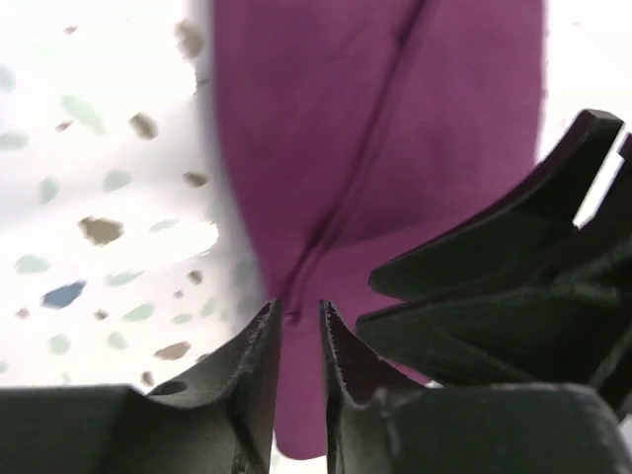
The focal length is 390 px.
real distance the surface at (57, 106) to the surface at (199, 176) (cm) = 7
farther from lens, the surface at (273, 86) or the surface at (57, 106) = surface at (273, 86)
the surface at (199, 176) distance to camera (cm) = 22
